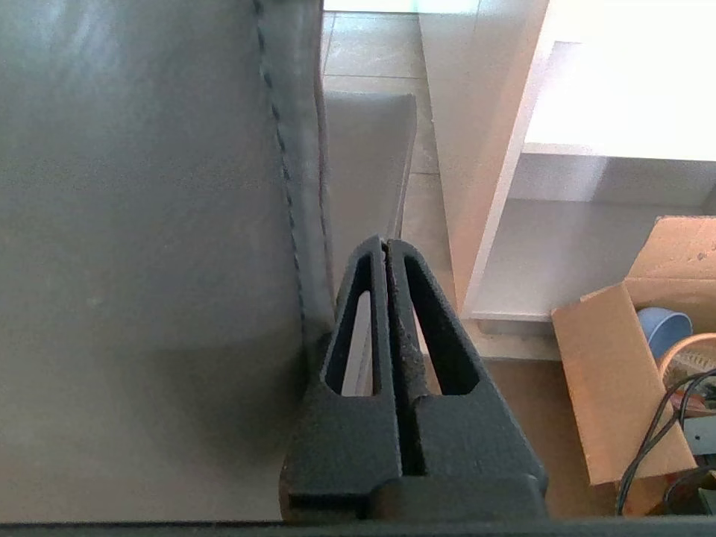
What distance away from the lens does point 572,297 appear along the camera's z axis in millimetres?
847

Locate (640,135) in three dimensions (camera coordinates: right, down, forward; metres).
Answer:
(0.344, -0.162, 0.590)

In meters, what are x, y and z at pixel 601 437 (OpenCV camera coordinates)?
(0.326, 0.226, 0.643)

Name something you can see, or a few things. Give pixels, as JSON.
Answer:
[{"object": "open cardboard box", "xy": [655, 358]}]

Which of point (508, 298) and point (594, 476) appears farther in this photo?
point (508, 298)

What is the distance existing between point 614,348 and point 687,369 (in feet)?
0.360

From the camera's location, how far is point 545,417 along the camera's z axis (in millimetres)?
812

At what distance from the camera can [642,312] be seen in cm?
75.9

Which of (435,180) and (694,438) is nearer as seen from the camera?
(694,438)

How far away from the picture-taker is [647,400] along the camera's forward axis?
24.59 inches

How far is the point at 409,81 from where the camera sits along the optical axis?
1635 millimetres

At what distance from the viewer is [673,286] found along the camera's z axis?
73.1 centimetres

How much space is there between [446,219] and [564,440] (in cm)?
48.6

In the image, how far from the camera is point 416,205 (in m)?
1.161

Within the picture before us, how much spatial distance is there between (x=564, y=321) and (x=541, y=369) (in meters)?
0.125

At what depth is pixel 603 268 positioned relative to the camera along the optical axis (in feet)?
2.955

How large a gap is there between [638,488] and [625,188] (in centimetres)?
64.1

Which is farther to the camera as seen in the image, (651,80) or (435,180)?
(435,180)
